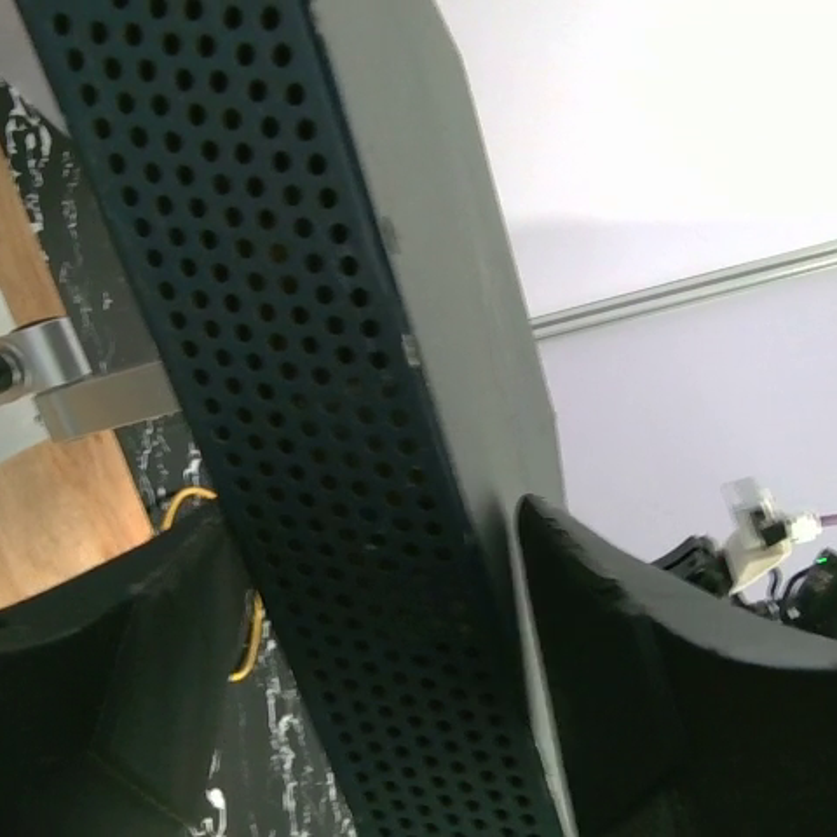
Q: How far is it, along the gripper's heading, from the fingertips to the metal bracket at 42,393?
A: 16.6 centimetres in the pointing direction.
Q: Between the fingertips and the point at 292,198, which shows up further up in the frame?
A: The point at 292,198 is further up in the frame.
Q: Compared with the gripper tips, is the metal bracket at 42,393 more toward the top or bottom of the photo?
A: The metal bracket at 42,393 is closer to the top edge than the gripper tips.
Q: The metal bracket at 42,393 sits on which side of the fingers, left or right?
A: My answer: left.
